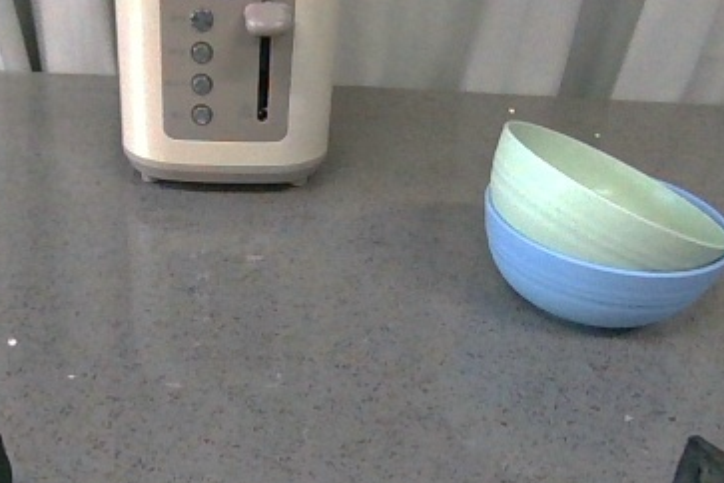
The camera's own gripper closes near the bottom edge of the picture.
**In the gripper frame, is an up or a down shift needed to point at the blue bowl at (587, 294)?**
To aim directly at the blue bowl at (587, 294), the end effector must shift, in its own frame, down.

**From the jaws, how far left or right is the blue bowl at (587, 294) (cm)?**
For the blue bowl at (587, 294): 16.2 cm to the right.

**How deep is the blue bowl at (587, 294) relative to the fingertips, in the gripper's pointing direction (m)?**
About 0.281 m, forward only.

